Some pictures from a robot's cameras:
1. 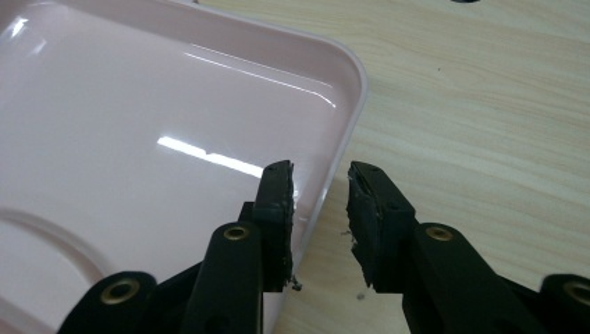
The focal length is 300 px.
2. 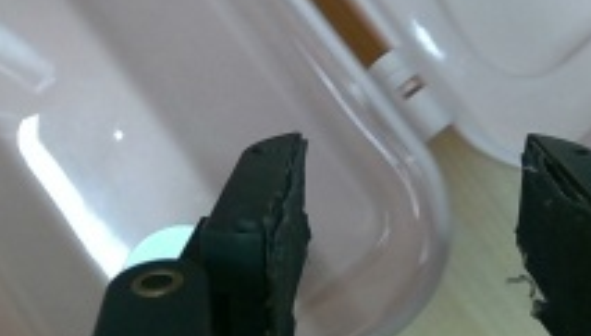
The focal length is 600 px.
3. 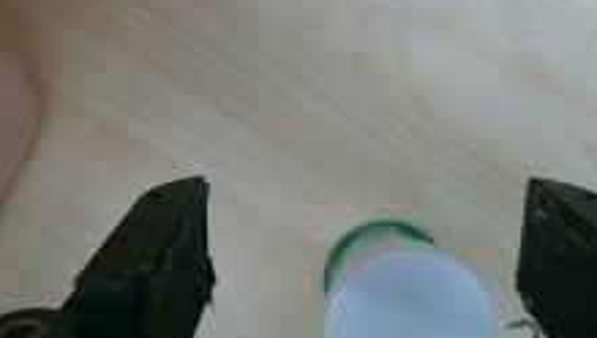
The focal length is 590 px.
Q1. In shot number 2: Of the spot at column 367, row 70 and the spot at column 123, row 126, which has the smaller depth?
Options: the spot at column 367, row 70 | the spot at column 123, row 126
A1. the spot at column 367, row 70

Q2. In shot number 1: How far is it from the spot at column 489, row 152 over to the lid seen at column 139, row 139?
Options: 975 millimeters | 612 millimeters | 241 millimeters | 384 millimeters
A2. 241 millimeters

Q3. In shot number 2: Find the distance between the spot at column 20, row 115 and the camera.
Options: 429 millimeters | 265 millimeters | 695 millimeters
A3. 265 millimeters

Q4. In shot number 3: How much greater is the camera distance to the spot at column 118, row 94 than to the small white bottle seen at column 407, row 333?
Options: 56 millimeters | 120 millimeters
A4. 56 millimeters

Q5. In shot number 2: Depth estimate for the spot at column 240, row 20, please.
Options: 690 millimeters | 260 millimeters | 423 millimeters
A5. 260 millimeters

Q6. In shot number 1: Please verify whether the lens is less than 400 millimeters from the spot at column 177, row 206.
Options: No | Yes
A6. Yes

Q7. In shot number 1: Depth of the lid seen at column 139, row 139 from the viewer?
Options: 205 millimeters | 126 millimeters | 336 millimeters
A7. 205 millimeters

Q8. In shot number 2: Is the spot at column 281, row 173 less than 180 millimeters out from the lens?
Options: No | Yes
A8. Yes

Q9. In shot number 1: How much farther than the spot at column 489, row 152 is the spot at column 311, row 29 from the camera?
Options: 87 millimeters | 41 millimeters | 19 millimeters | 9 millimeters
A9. 41 millimeters

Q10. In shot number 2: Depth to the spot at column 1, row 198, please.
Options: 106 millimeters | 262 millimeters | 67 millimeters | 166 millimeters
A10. 262 millimeters

